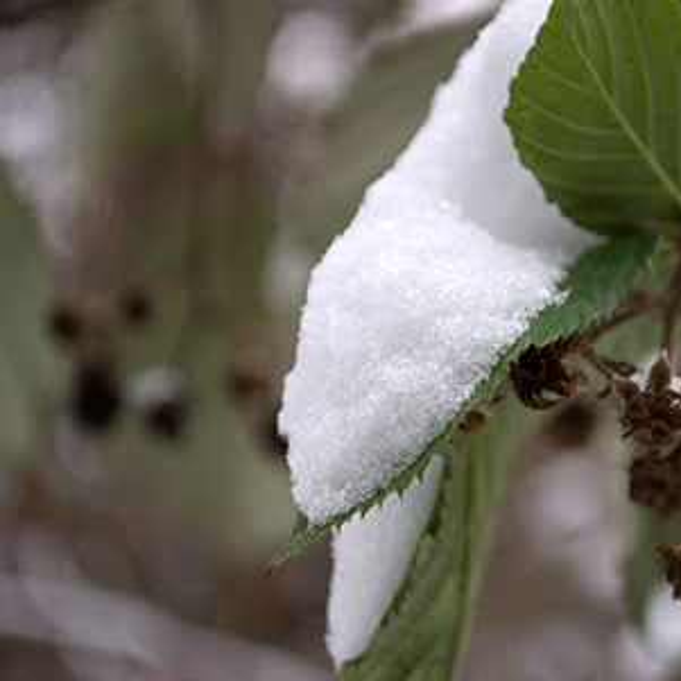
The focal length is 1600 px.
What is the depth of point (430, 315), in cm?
17.1
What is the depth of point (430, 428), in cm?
16.5
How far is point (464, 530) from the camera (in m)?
0.20
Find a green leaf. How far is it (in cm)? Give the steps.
Position in the image: (550, 324)
Endpoints: (270, 564), (650, 234)
Size in the image = sqrt((650 - 270)^2 + (564 - 234)^2) = 503 px
Physical size ≈ 5.7 cm
Distance from the camera = focal length * physical size / size in the image = 1600 * 5.7 / 503 = 18.1 cm
